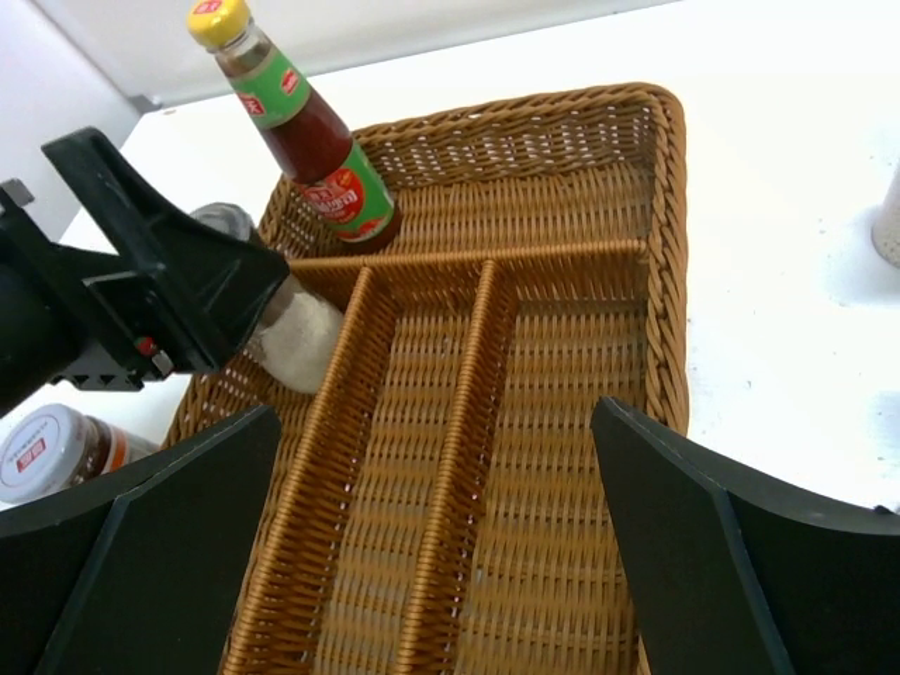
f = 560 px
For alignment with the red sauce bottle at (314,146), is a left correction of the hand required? Yes.
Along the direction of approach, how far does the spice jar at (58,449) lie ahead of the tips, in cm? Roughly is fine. 8 cm.
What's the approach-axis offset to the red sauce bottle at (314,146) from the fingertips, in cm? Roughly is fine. 23 cm.
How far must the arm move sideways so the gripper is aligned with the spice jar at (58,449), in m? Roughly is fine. 0.22 m to the left.
